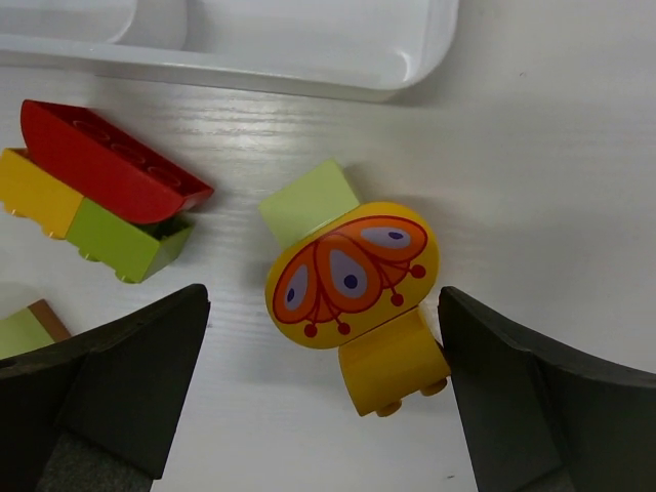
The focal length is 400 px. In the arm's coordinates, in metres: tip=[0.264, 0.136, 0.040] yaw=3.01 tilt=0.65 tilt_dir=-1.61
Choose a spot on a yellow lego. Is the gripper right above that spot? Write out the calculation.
Yellow lego: at (33, 195)
Where the gripper would land: (321, 294)
Error right in the image ≈ -0.103 m
Error up in the image ≈ 0.037 m
Image right, in the arm's axes = (cos(yaw), sin(yaw)) = (cos(3.01), sin(3.01)) = (-0.991, 0.131)
Image up, in the arm's axes = (-sin(yaw), cos(yaw)) = (-0.131, -0.991)
Move = error right * image right + error up * image up = -0.103 * (-0.991, 0.131) + 0.037 * (-0.131, -0.991) = (0.097, -0.050) m
New position = tip + move = (0.264, 0.136) + (0.097, -0.050) = (0.361, 0.086) m
Distance to move = sqrt(0.097^2 + (-0.050)^2) = 0.109 m
Lined up (within 0.02 m)? 0.109 >= 0.02, so no
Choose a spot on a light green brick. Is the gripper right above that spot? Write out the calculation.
Light green brick: at (320, 197)
Where the gripper would land: (321, 294)
Error right in the image ≈ 0.000 m
Error up in the image ≈ 0.036 m
Image right, in the arm's axes = (cos(yaw), sin(yaw)) = (cos(3.01), sin(3.01)) = (-0.991, 0.131)
Image up, in the arm's axes = (-sin(yaw), cos(yaw)) = (-0.131, -0.991)
Move = error right * image right + error up * image up = 0.000 * (-0.991, 0.131) + 0.036 * (-0.131, -0.991) = (-0.005, -0.036) m
New position = tip + move = (0.264, 0.136) + (-0.005, -0.036) = (0.259, 0.100) m
Distance to move = sqrt((-0.005)^2 + (-0.036)^2) = 0.036 m
Lined up (within 0.02 m)? 0.036 >= 0.02, so no
